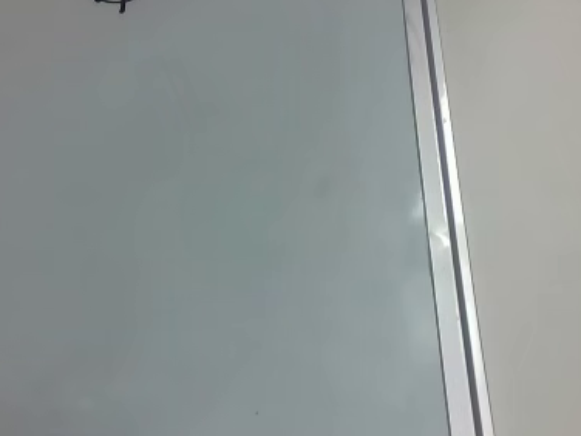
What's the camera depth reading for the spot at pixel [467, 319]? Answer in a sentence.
The depth is 41.7 centimeters.
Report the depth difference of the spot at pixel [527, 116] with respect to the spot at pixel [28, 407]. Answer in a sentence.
The spot at pixel [527, 116] is 12.7 centimeters farther back.
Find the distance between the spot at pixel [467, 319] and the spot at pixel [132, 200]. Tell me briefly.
Roughly 16.0 centimeters in a straight line.
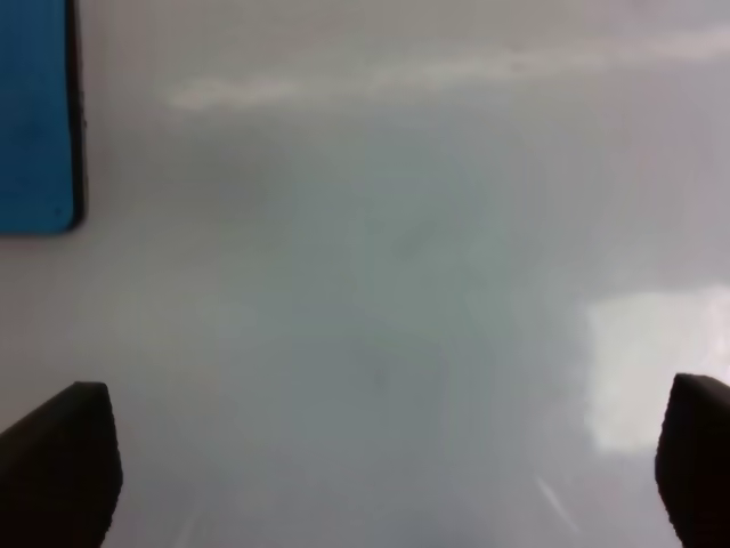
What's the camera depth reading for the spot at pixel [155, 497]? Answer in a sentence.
The depth is 33.5 centimeters.
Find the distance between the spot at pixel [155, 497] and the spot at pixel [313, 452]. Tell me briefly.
Roughly 7.8 centimeters in a straight line.
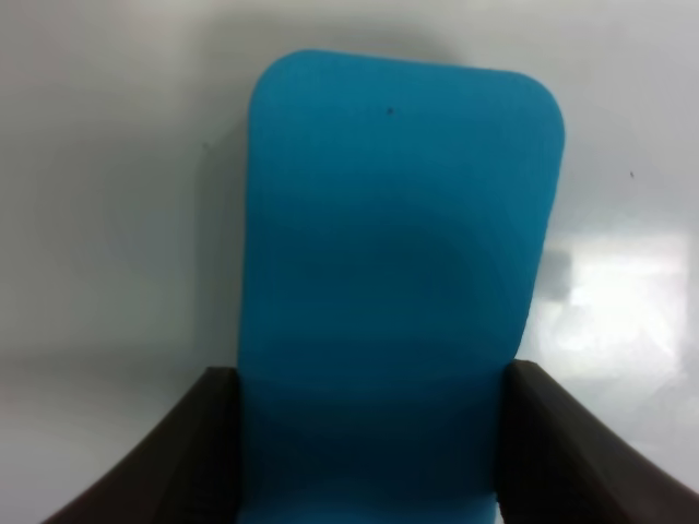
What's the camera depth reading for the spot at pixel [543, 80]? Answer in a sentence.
The depth is 13.4 centimeters.
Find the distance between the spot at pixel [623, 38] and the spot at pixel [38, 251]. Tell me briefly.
Roughly 12.5 centimeters in a straight line.
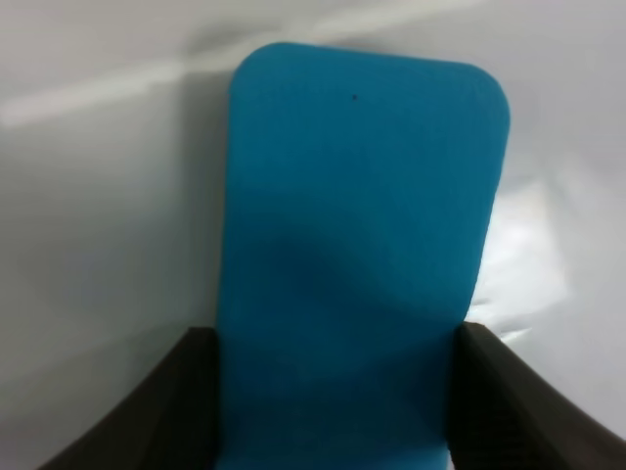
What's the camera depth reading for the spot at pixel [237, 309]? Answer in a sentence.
The depth is 10.6 centimeters.
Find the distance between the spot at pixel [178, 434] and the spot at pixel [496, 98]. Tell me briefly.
Roughly 7.5 centimeters in a straight line.
